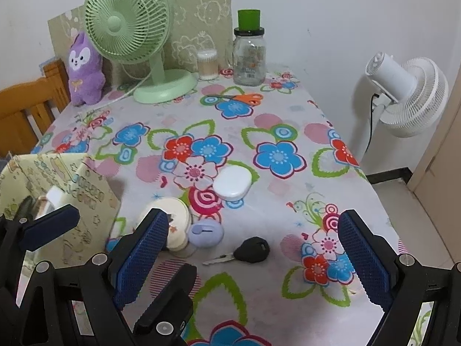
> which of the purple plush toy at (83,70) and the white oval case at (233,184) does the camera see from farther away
Farther: the purple plush toy
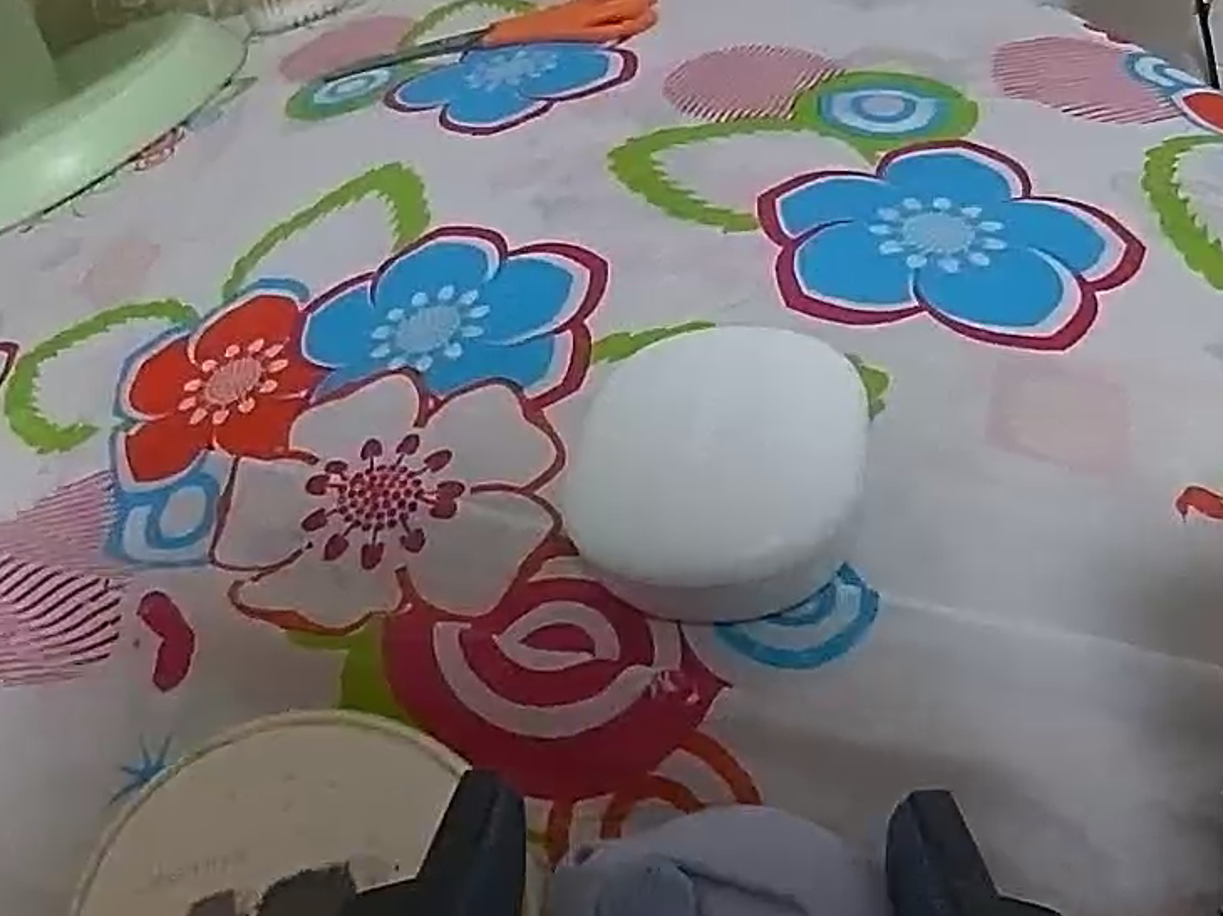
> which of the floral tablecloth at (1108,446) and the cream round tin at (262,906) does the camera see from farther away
Farther: the floral tablecloth
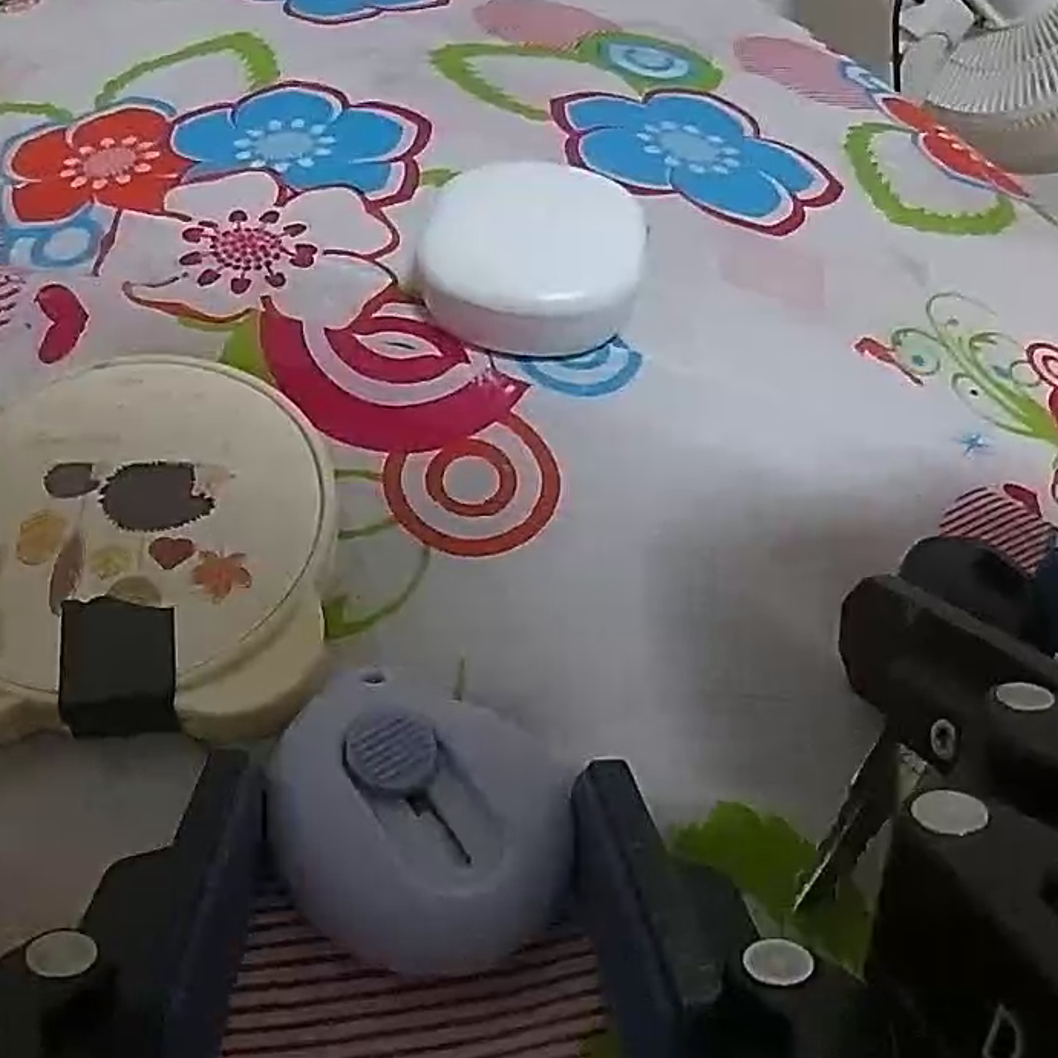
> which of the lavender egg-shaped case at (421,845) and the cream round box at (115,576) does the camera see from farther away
Farther: the cream round box
